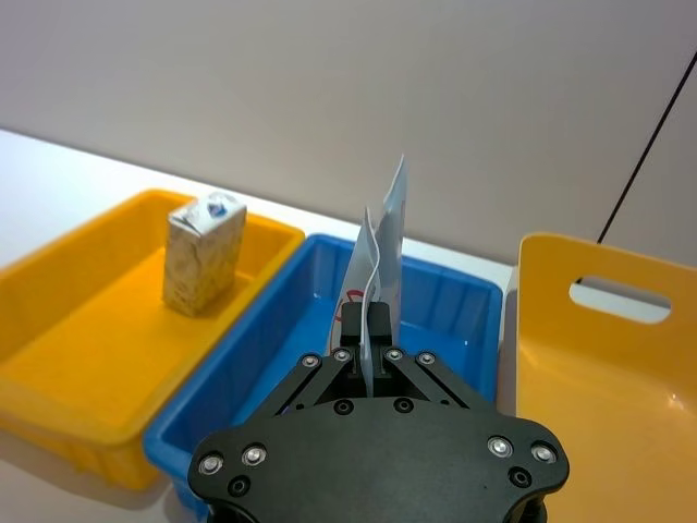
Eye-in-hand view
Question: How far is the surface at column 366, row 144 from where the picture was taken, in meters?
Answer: 0.507 meters

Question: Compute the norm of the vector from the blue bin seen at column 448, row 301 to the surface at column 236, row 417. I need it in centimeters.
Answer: 20.0 centimeters

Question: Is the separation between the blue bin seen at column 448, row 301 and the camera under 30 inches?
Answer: yes

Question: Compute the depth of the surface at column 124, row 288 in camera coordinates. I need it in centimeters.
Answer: 39.7 centimeters

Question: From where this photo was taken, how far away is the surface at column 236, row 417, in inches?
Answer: 12.0 inches

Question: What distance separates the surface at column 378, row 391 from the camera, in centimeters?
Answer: 14.9 centimeters

